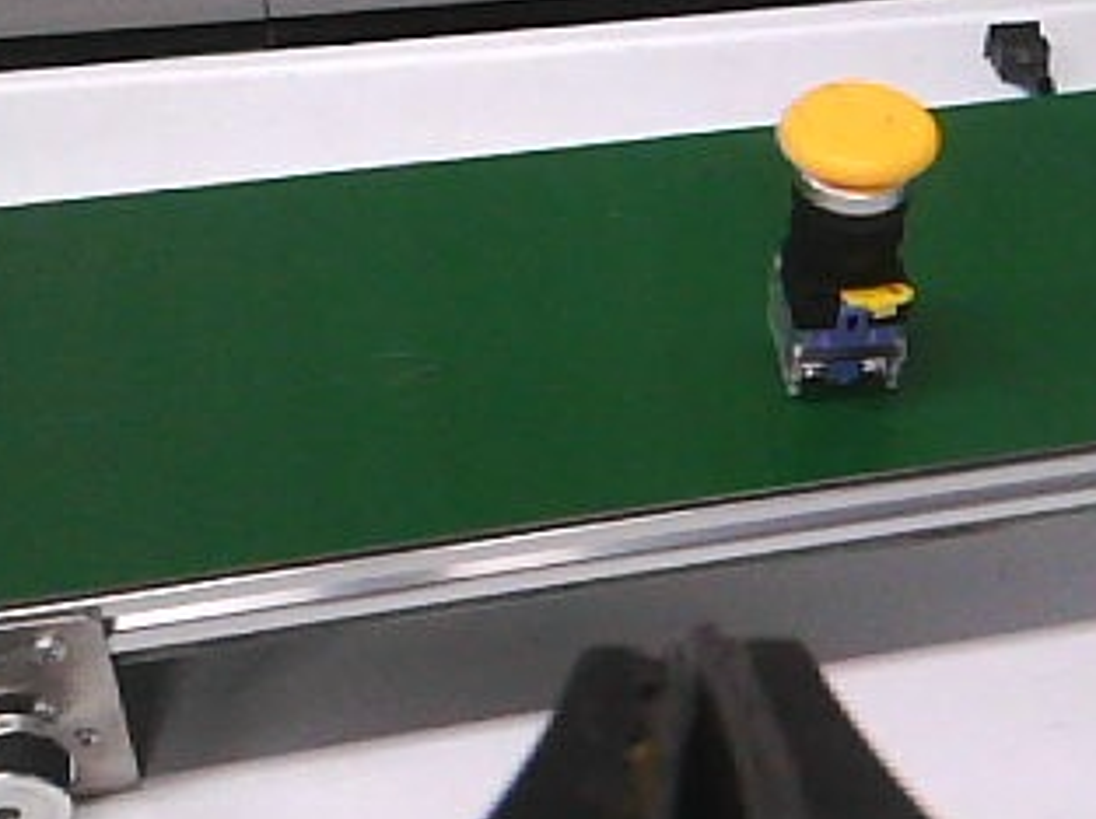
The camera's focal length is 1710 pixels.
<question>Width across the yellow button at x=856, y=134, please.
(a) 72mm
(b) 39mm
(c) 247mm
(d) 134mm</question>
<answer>b</answer>
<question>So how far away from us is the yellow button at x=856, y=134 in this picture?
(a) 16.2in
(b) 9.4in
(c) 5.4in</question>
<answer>a</answer>
